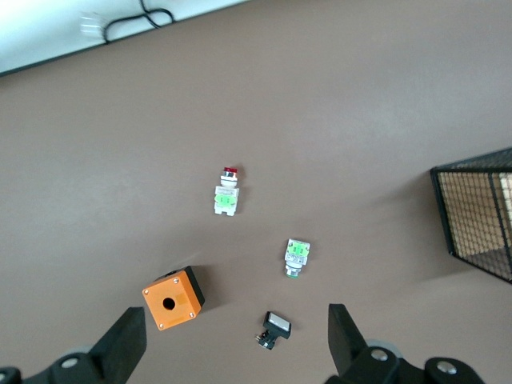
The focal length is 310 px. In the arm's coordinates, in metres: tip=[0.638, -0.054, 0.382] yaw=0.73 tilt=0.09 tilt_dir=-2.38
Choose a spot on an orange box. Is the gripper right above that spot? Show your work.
Orange box: pixel (174, 299)
Where the gripper would land: (273, 210)
Gap right in the picture ~ -0.164 m
Gap up in the picture ~ -0.140 m
Picture right, in the arm's axes = (cos(yaw), sin(yaw)) = (cos(0.73), sin(0.73)) = (0.745, 0.667)
Picture up, in the arm's axes = (-sin(yaw), cos(yaw)) = (-0.667, 0.745)
Move = gap right * picture right + gap up * picture up = -0.164 * (0.745, 0.667) + (-0.140) * (-0.667, 0.745) = (-0.029, -0.214) m
Target = tip + move = (0.638, -0.054) + (-0.029, -0.214) = (0.609, -0.268) m
Distance to move = sqrt((-0.029)**2 + (-0.214)**2) = 0.216 m
Lined up (within 0.02 m)? 0.216 >= 0.02, so no
